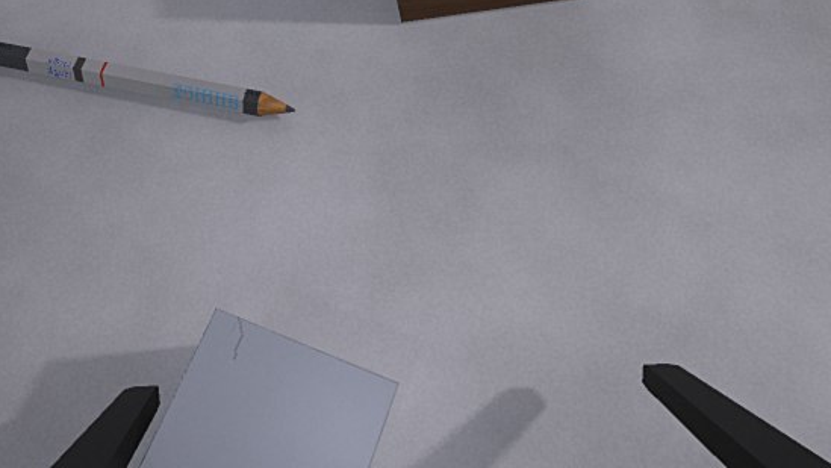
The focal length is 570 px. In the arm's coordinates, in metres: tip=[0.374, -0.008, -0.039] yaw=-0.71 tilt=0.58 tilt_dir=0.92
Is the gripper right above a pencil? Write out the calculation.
Pencil: pixel (73, 67)
Going straight down, the gripper lands at: (398, 391)
Offset right in the image ≈ -0.079 m
Offset up in the image ≈ 0.083 m
Image right, in the arm's axes = (cos(yaw), sin(yaw)) = (cos(-0.71), sin(-0.71)) = (0.758, -0.652)
Image up, in the arm's axes = (-sin(yaw), cos(yaw)) = (0.652, 0.758)
Move = offset right * image right + offset up * image up = -0.079 * (0.758, -0.652) + 0.083 * (0.652, 0.758) = (-0.006, 0.114) m
New position = tip + move = (0.374, -0.008) + (-0.006, 0.114) = (0.368, 0.106) m
Length of the move = sqrt((-0.006)^2 + 0.114^2) = 0.114 m
Lined up (within 0.02 m)? 0.114 >= 0.02, so no
